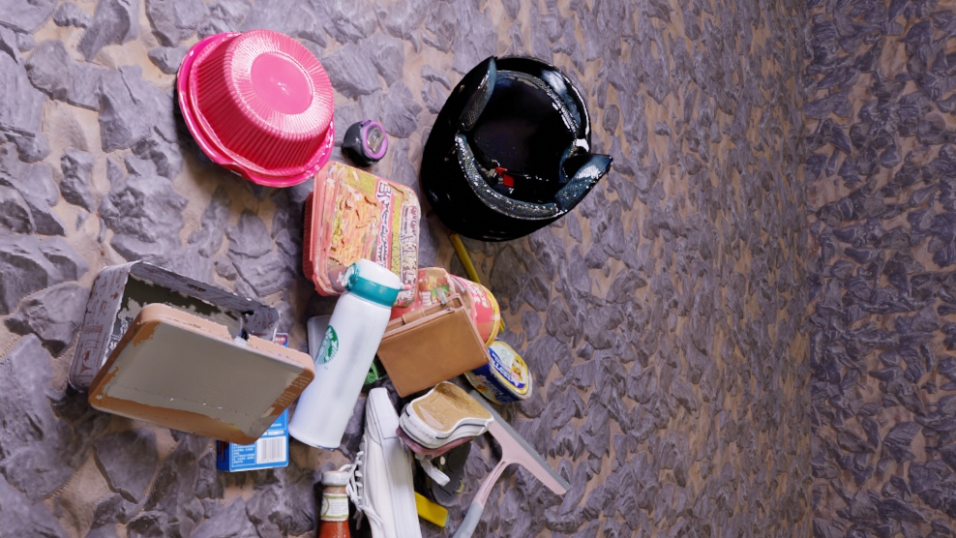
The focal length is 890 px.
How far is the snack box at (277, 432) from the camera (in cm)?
101.8
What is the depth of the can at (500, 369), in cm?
136.9
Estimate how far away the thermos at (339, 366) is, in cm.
104.9
